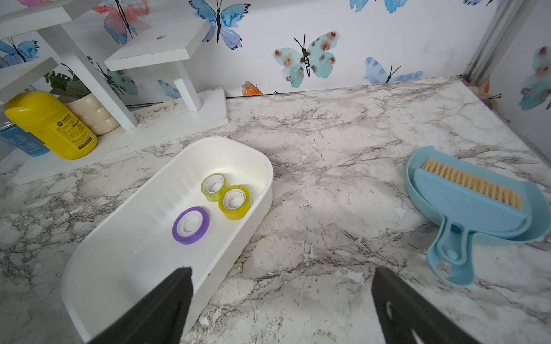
Q1. I'm trying to tell which is farther from the camera, the surface at [131, 28] or the surface at [468, 324].
[A] the surface at [468, 324]
[B] the surface at [131, 28]
A1. [B]

Q2. I'm trying to tell which is farther from the camera, the surface at [408, 141] or the surface at [135, 94].
[A] the surface at [408, 141]
[B] the surface at [135, 94]
A2. [B]

Q3. I'm trying to tell which is farther from the camera, the surface at [195, 327] or the surface at [304, 186].
[A] the surface at [195, 327]
[B] the surface at [304, 186]
A3. [B]

Q4. Range to the surface at [126, 151]?
[A] 82.4 cm
[B] 41.3 cm
A4. [B]

Q5. What's the straight distance from the surface at [195, 327] over to the surface at [131, 28]?
[A] 102.0 cm
[B] 57.0 cm
A5. [B]

Q6. In three-dimensional space, how far apart are the surface at [126, 151] and the surface at [135, 94]?
[A] 71.6 cm
[B] 13.8 cm
[C] 23.9 cm
[D] 41.4 cm
A6. [C]

Q7. How distant is the surface at [468, 324] from the surface at [408, 141]?
[A] 38.6 cm
[B] 24.0 cm
A7. [B]

